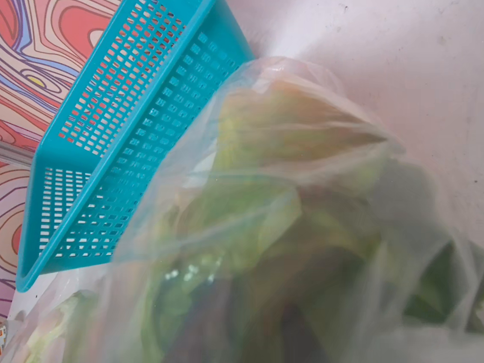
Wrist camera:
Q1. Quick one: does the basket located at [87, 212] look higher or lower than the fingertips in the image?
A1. Higher.

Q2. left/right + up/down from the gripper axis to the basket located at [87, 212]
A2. Left 0.151 m / down 0.082 m.

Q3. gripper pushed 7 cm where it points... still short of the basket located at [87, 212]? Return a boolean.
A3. True

